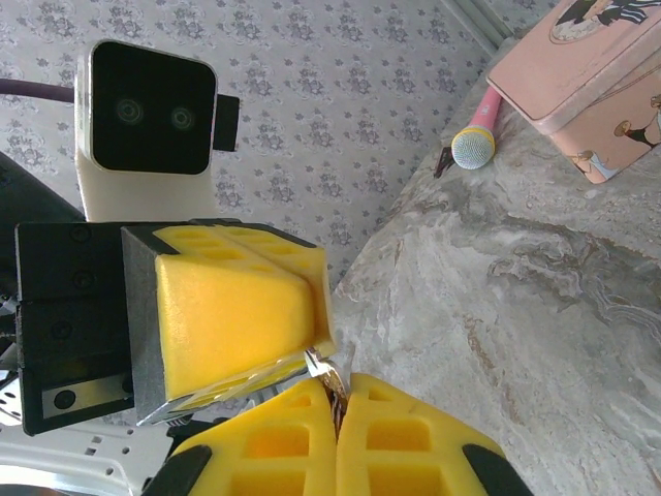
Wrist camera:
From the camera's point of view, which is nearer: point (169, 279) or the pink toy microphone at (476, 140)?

Point (169, 279)

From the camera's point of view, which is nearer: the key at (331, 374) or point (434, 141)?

The key at (331, 374)

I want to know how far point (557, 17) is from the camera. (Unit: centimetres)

About 39.8 centimetres

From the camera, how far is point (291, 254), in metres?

About 0.110 metres

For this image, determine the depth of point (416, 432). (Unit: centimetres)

About 7.1 centimetres

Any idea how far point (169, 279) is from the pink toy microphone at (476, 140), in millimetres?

About 475 millimetres

